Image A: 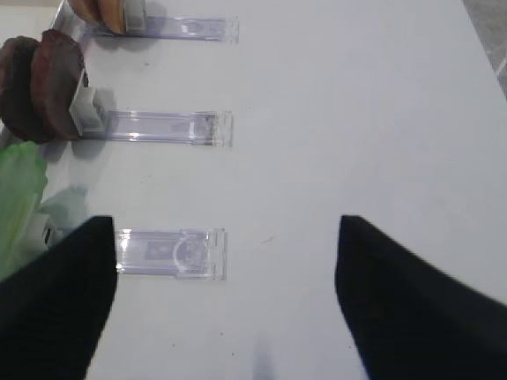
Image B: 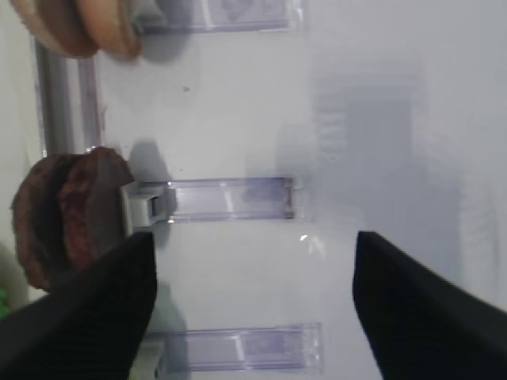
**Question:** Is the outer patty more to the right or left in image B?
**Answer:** left

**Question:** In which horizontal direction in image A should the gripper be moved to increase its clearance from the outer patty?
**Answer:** right

